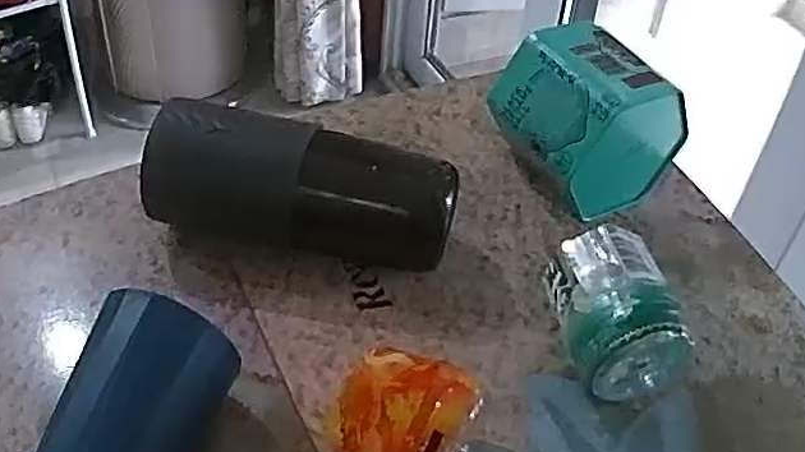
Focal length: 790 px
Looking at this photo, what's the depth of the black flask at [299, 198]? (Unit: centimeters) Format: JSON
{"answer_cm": 41.3}
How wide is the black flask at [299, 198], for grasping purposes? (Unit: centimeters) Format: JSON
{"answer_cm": 7.0}
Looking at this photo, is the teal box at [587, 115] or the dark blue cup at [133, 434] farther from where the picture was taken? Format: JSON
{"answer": "teal box"}
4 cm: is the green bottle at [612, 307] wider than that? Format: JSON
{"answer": true}
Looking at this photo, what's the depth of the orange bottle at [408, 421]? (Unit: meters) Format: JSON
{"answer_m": 0.330}
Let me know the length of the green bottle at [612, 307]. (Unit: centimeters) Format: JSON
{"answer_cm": 9.6}
